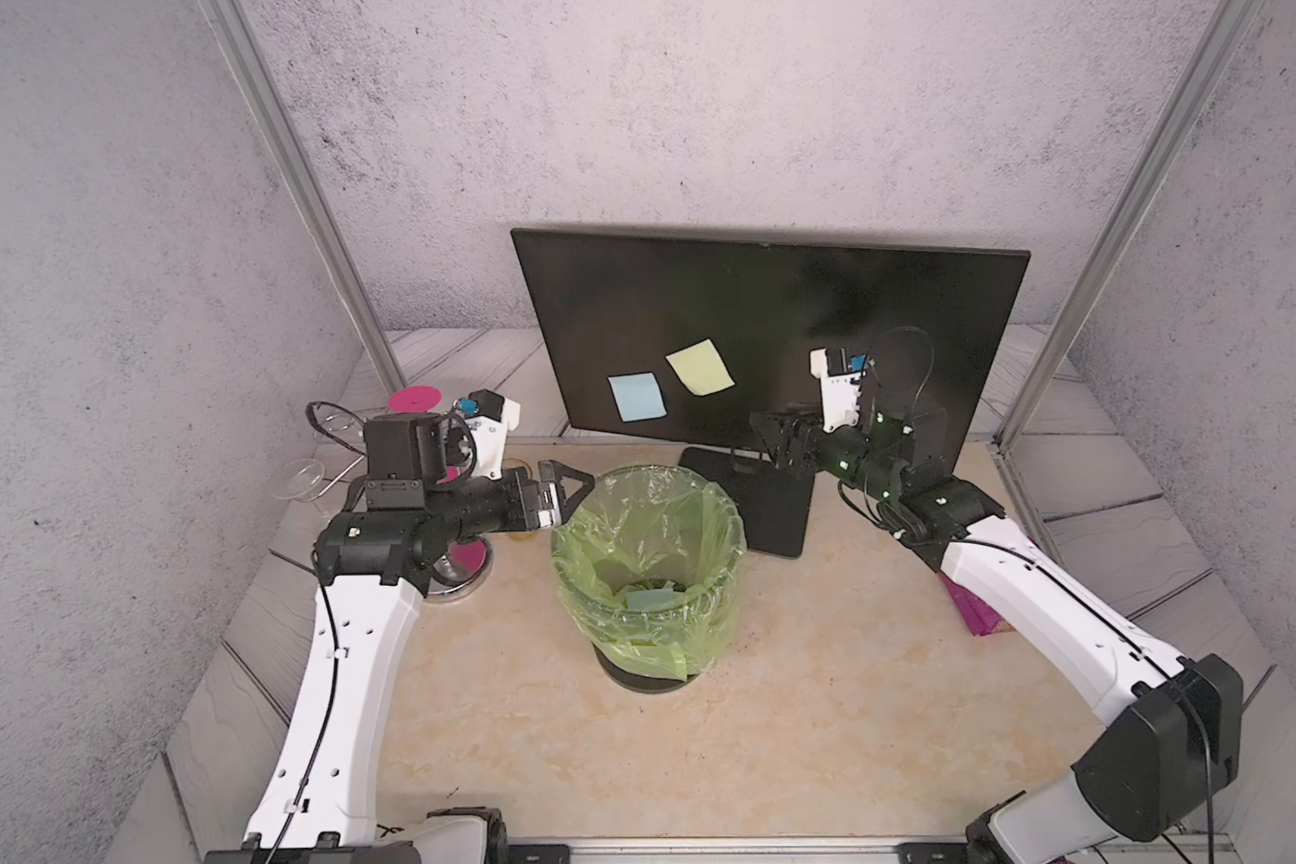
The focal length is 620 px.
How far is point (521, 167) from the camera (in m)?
0.880
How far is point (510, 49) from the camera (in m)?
0.772
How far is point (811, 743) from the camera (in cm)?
85.5
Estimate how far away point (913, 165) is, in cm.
87.7
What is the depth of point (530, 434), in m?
1.271
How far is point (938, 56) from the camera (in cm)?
77.9
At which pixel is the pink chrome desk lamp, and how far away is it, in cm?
(470, 560), 105.5 cm
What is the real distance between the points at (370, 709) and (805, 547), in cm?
77.4
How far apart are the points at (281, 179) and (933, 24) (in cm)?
87.7
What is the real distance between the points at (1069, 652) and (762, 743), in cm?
48.2
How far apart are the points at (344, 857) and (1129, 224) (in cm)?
118.0
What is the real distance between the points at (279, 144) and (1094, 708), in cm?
110.7
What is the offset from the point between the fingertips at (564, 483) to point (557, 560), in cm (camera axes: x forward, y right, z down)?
2.6, -1.4, 9.2
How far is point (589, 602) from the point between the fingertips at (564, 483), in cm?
13.9
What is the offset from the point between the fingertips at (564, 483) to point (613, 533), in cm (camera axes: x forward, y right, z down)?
12.4, 4.3, 6.7
